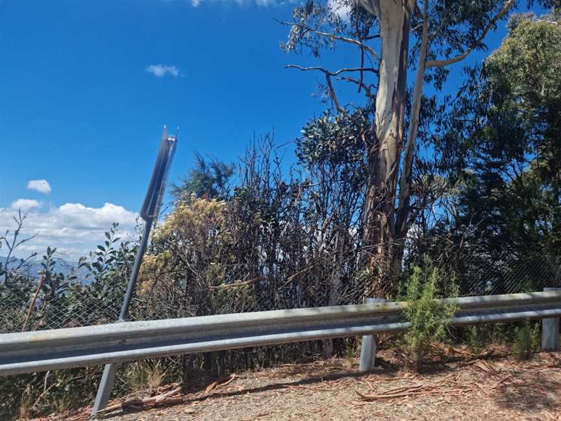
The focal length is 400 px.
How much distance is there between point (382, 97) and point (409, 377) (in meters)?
5.43

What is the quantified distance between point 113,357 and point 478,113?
365 inches

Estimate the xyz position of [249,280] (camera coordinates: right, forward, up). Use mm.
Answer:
(-373, 4840, -845)

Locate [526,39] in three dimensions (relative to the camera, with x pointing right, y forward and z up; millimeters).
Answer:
(6341, 10289, 4403)

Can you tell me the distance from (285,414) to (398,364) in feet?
5.47

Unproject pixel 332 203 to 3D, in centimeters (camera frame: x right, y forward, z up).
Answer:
(75, 571, 11)

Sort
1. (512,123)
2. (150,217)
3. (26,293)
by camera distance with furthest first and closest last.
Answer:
(512,123) > (26,293) > (150,217)

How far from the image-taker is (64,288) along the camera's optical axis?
449cm

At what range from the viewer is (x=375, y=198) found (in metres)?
6.39

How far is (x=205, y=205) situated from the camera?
4.96m

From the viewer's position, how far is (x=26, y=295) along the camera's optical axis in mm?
4383

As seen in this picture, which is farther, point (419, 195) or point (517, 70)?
point (517, 70)

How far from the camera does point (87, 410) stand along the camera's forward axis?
3.64m

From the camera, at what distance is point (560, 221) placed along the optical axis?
298 inches

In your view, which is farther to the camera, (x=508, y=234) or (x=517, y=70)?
(x=517, y=70)

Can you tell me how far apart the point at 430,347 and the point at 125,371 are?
3.12 m

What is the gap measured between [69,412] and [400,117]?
6557 millimetres

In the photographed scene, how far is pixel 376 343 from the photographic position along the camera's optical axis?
4.13 meters

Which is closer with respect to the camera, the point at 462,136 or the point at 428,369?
the point at 428,369

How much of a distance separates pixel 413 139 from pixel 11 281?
272 inches

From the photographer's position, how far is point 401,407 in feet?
10.5

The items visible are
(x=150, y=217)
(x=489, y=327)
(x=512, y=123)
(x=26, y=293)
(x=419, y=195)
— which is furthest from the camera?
(x=512, y=123)

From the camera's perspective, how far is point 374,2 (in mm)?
8031
